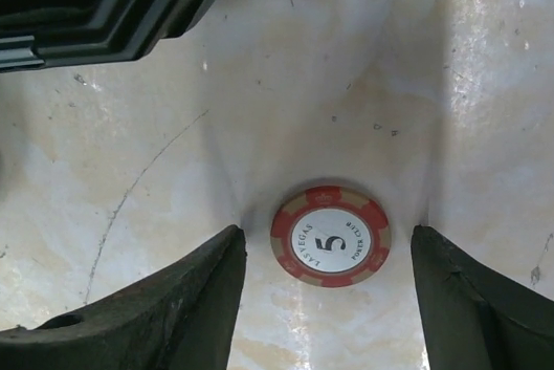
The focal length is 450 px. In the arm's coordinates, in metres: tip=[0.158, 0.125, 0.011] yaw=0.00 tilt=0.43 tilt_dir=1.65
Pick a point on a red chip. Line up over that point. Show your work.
Red chip: at (331, 236)
Spot straight below the gripper: (331, 230)
Error right in the image ≈ 0.000 m
Error up in the image ≈ -0.002 m
Image right, in the arm's axes = (cos(yaw), sin(yaw)) = (cos(0.00), sin(0.00)) = (1.000, 0.000)
Image up, in the arm's axes = (-sin(yaw), cos(yaw)) = (0.000, 1.000)
Move = error right × image right + error up × image up = 0.000 × (1.000, 0.000) + (-0.002) × (0.000, 1.000) = (0.000, -0.002) m
Goal = tip + move = (0.158, 0.125) + (0.000, -0.002) = (0.158, 0.123) m
Length of the move = √(0.000² + (-0.002)²) = 0.002 m
Lined up already (within 0.02 m)? 0.002 < 0.02, so yes
